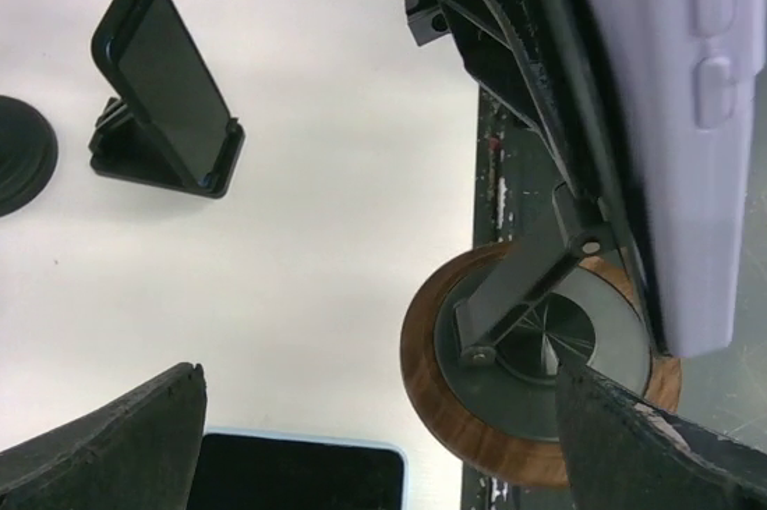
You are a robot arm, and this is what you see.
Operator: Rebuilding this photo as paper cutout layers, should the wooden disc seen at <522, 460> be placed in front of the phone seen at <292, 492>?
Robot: yes
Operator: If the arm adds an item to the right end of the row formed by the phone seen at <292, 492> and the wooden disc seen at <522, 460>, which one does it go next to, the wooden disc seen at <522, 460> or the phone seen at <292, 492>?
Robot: the wooden disc
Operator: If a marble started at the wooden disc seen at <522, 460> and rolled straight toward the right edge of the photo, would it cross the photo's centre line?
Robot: no
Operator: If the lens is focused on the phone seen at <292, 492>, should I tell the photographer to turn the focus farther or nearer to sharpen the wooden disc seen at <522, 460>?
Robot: nearer
